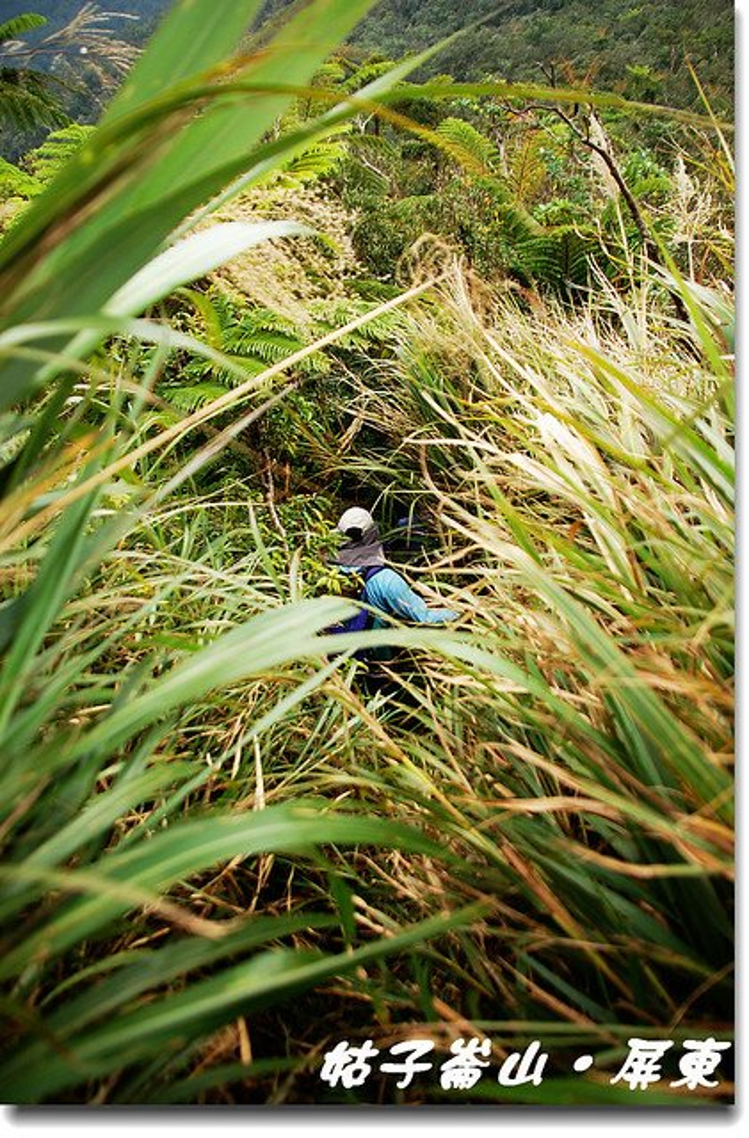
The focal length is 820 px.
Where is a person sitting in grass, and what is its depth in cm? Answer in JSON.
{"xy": [381, 603], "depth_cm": 392.6}
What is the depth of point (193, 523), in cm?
327.3
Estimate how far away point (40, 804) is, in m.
1.522
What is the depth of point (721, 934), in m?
1.485
